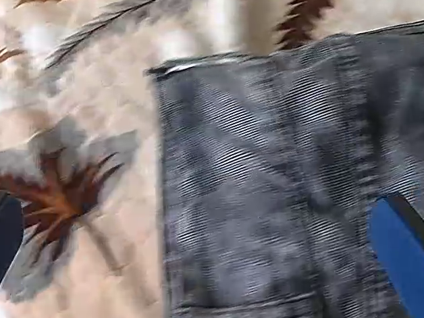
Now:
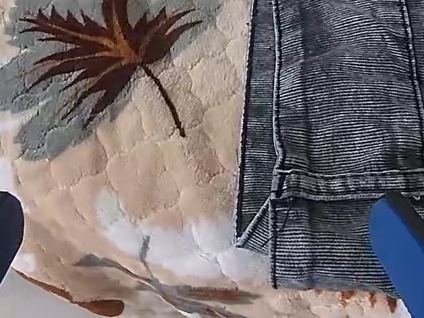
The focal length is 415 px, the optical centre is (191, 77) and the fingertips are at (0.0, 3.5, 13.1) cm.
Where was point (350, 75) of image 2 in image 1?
[236, 211]
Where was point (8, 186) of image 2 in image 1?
out of view
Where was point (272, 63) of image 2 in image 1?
[172, 205]
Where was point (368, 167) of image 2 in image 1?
[257, 298]
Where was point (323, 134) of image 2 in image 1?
[216, 270]
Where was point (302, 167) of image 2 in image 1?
[196, 305]
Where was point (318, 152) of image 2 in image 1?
[213, 287]
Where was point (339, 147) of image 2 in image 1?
[231, 282]
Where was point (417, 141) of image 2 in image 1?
[303, 266]
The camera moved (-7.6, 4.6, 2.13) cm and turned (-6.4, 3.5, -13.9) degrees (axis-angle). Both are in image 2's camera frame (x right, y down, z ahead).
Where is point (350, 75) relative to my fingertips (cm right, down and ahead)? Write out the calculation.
Same point in image 1: (236, 211)
Lens distortion: small
With the camera's turn undone = (236, 211) rotated by (6.4, -3.5, 13.9) degrees = (183, 165)
Disparity in x = 183 − 350 = -167 px
Pixels from centre = 183 − 191 = -8 px
Depth = (focal length × move right − pixels from centre × move ahead) / disparity = (415 × (-7.6) − (-8) × 2.13) / (-167) = (-3154 − (-17.04)) / (-167) = -3136.96 / (-167) = 18.8 cm
Right of the camera ≈ 7.5 cm
Down from the camera ≈ -0.1 cm
From the fingertips = (right, down, depth) − fingertips = (7.5, -0.1, 18.8) − (0.0, 3.5, 13.1) = (7.5, -3.6, 5.7) cm
Would the fingertips close on that exact spot? no
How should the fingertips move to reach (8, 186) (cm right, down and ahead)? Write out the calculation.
Same point in image 1: out of view, so can't triangulate
Estimated depth ≈ 23.2 cm
Right of the camera ≈ -11.3 cm
Down from the camera ≈ 6.7 cm
From the fingertips = (right, down, depth) − fingertips = (-11.3, 6.7, 23.2) − (0.0, 3.5, 13.1) = (-11.3, 3.2, 10.1) cm
Would the fingertips close on that exact spot? no
